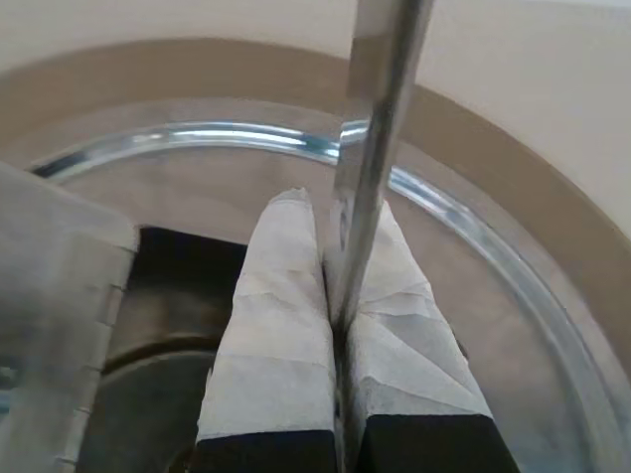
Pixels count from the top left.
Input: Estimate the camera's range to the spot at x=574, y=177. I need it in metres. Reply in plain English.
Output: Measured from the camera, the spot at x=574, y=177 is 0.259 m away.
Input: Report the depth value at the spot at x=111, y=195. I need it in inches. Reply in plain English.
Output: The estimated depth of the spot at x=111, y=195 from the camera is 8.3 in.
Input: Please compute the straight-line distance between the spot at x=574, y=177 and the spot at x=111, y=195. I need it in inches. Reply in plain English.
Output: The spot at x=574, y=177 and the spot at x=111, y=195 sit about 6.9 in from each other.
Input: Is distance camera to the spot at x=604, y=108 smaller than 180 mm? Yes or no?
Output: No.
